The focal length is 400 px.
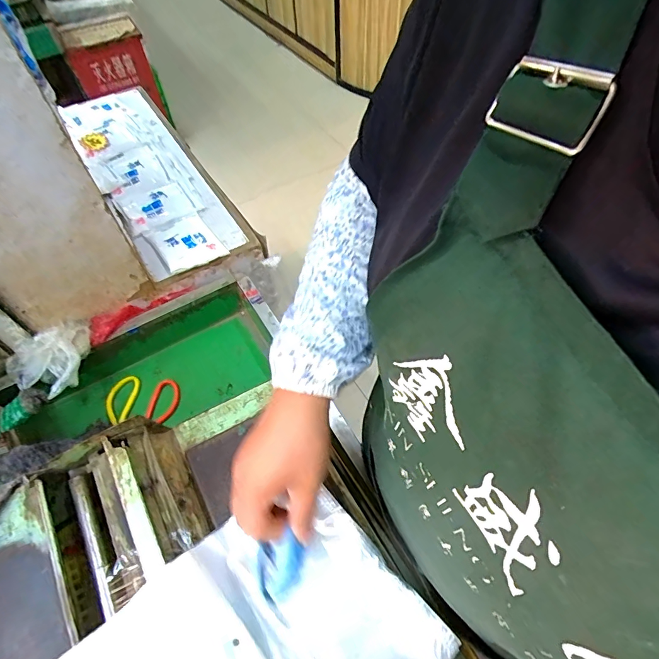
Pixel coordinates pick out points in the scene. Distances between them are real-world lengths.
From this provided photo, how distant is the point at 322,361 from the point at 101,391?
62.0cm

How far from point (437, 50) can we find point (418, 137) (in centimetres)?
4.1

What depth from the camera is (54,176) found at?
55.0 cm

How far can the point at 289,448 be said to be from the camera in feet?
1.033

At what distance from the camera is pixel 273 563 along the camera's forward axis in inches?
13.04

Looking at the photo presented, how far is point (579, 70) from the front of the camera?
0.157 meters

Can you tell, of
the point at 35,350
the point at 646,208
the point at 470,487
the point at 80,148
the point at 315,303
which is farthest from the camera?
the point at 80,148

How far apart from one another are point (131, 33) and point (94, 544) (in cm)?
256.0

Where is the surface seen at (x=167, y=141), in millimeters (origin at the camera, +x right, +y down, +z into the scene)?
(-424, -492, 1059)

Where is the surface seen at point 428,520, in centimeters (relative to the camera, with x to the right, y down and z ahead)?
(7.0, 13.6, 28.7)

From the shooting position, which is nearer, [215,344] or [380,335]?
[380,335]

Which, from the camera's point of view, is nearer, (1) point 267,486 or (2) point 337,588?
(1) point 267,486

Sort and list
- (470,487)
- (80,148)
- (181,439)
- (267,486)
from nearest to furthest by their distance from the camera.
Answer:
1. (470,487)
2. (267,486)
3. (181,439)
4. (80,148)

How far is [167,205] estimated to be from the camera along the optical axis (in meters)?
0.878

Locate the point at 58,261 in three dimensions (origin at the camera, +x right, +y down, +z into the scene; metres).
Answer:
(-0.414, -0.105, 0.619)

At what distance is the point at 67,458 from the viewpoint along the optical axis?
1.377 feet

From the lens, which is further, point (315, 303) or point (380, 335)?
point (315, 303)

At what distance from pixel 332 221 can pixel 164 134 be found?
96.5 cm

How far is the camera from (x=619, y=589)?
14.8cm

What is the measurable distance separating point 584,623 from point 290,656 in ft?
0.920

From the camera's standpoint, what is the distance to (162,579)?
0.345 metres

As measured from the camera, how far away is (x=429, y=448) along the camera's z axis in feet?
0.798

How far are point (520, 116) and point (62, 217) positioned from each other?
625 millimetres
